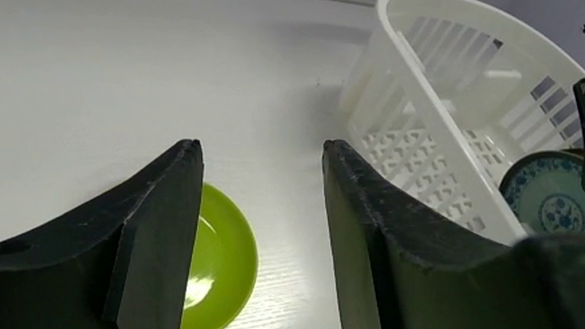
- How far forward until the jaws are level with the lime green plate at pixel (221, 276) (mm)? Reply in plain English.
- The lime green plate: 77 mm.
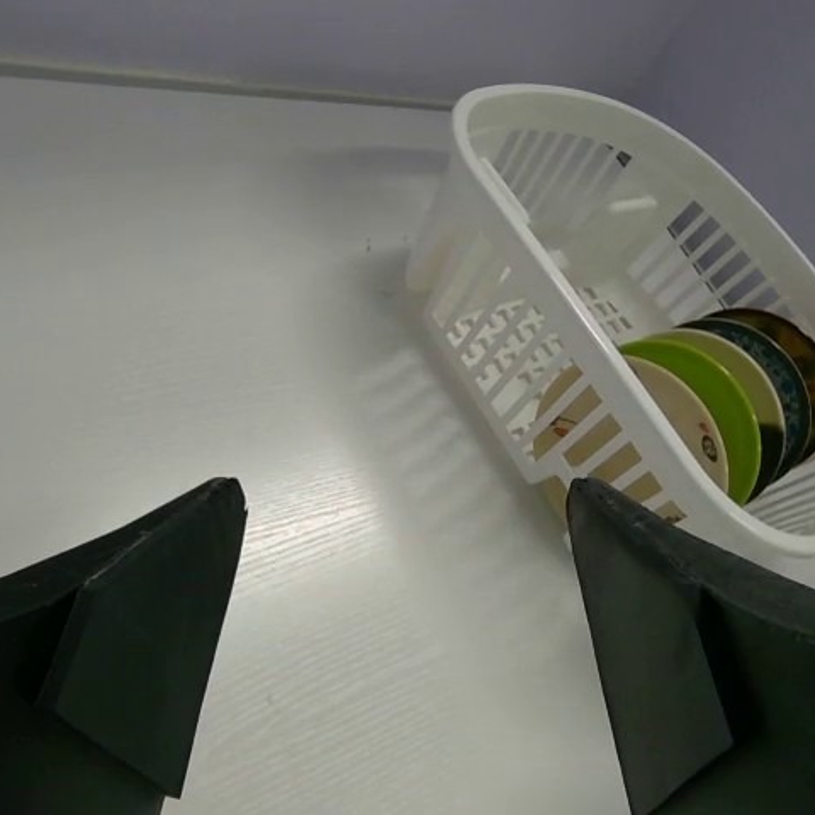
- How far forward until the jaws are level with the lime green plate at pixel (708, 381) (mm)? Reply in plain English.
- The lime green plate at pixel (708, 381): 225 mm.
